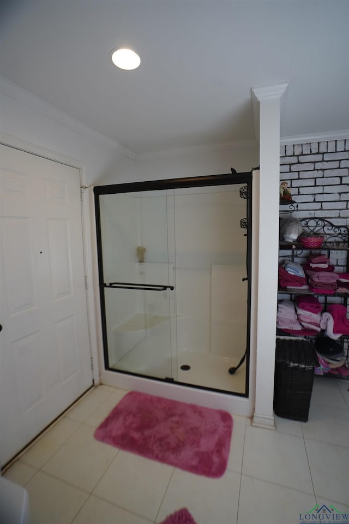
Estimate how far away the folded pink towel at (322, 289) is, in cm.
210.7
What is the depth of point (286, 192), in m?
2.137
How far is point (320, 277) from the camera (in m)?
2.129
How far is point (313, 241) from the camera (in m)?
2.137
